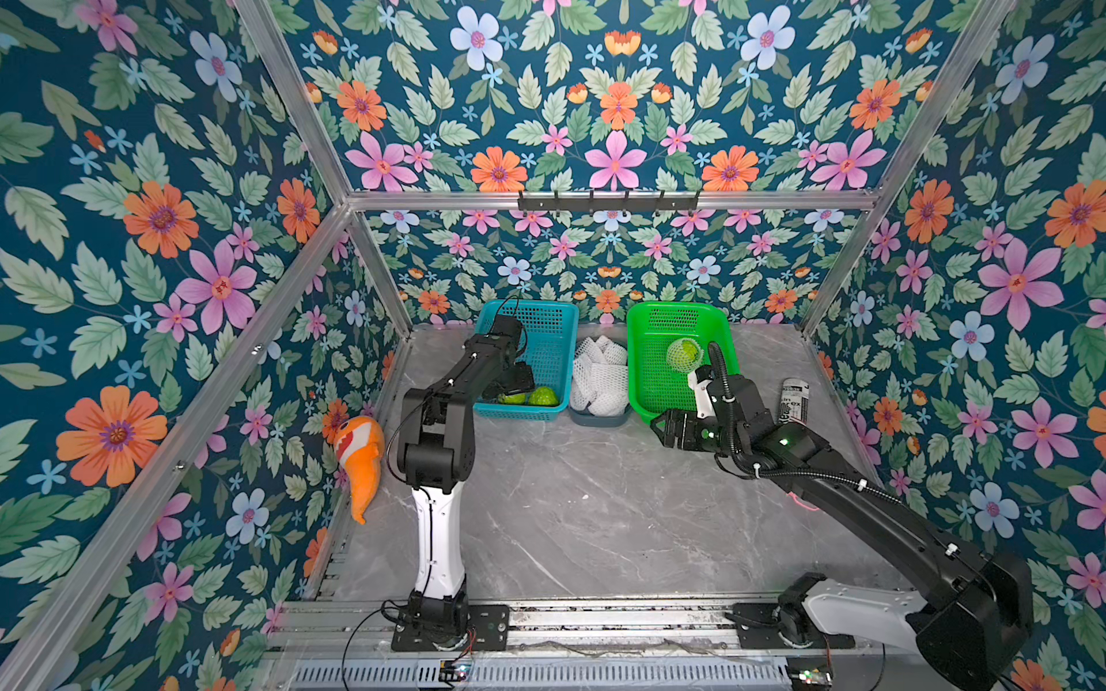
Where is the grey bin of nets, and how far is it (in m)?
(579, 418), 1.011 m
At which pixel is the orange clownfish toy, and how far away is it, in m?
(360, 459), 0.884 m
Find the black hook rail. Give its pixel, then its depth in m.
(591, 203), 0.935 m
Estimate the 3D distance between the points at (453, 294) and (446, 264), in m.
0.10
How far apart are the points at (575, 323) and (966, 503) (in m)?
0.87
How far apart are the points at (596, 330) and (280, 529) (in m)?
0.85
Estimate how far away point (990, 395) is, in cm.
72.0
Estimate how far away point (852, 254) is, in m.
1.04
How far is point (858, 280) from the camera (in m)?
1.05
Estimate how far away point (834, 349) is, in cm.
115.0
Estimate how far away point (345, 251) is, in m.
0.99
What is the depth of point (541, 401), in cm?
99.3
